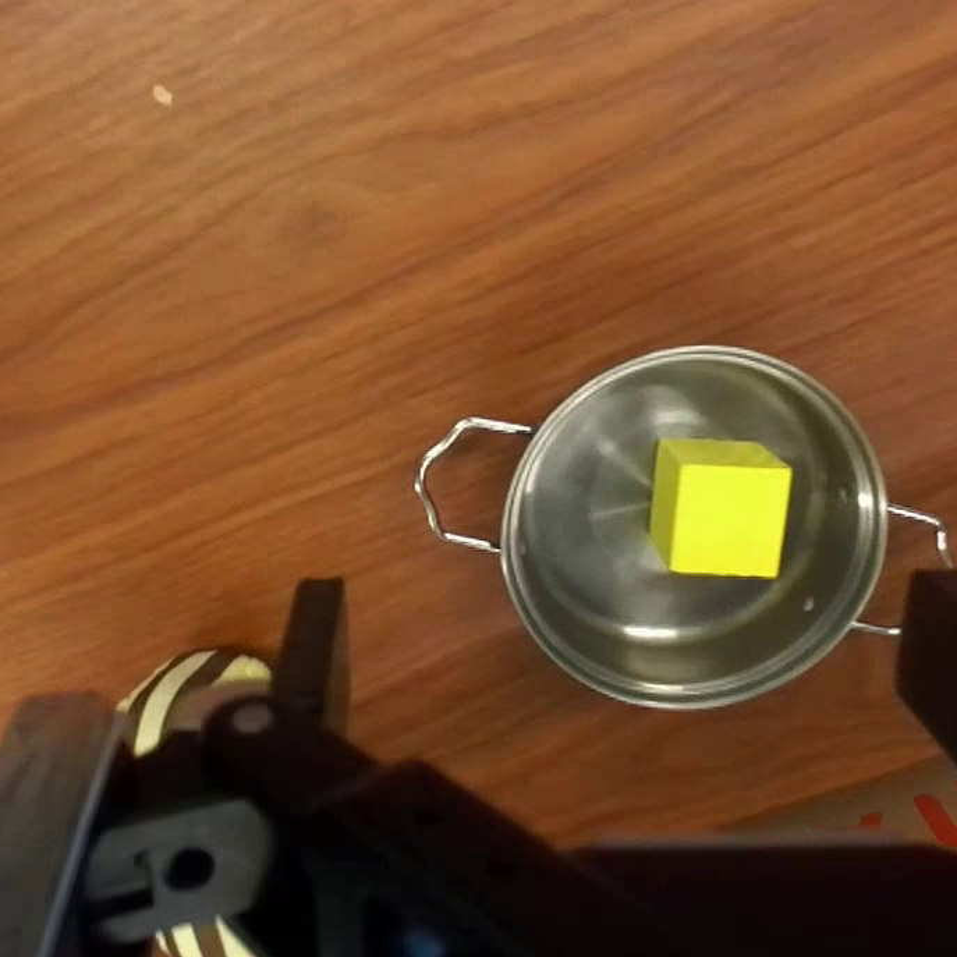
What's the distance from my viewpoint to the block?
That's 0.275 metres.
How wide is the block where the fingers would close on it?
Something like 0.037 metres.
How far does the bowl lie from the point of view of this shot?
The bowl sits about 0.307 metres away.
